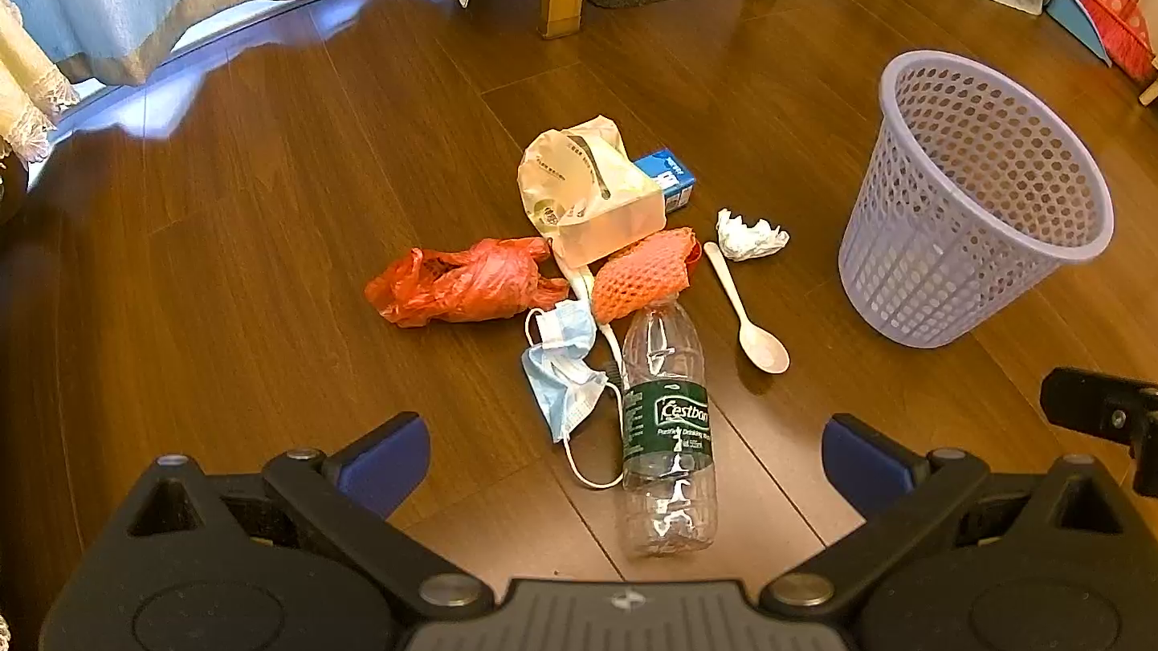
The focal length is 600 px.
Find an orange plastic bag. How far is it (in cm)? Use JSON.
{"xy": [492, 279], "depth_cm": 46.3}
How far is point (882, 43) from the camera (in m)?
0.88
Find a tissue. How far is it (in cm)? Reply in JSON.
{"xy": [743, 243], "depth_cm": 55.2}
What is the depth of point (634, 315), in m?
0.53
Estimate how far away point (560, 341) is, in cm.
46.2
